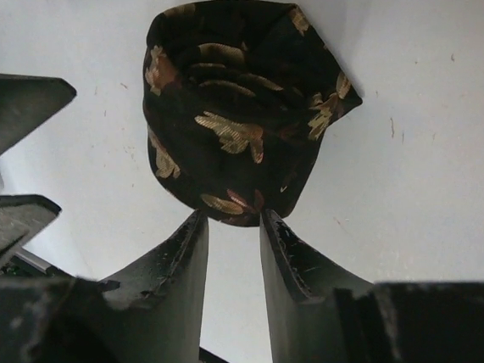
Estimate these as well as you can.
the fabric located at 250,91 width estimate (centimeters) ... 9
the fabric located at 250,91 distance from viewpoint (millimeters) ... 152
